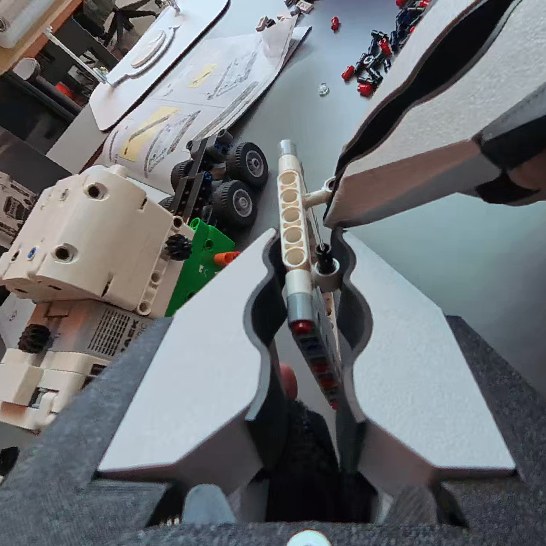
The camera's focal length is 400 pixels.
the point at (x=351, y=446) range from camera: 8 centimeters
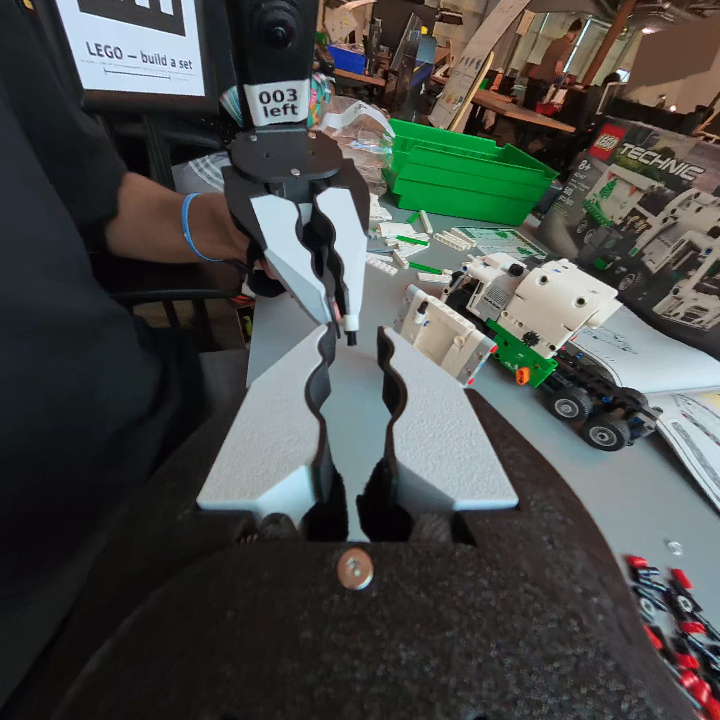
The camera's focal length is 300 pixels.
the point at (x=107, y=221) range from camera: 34 centimeters
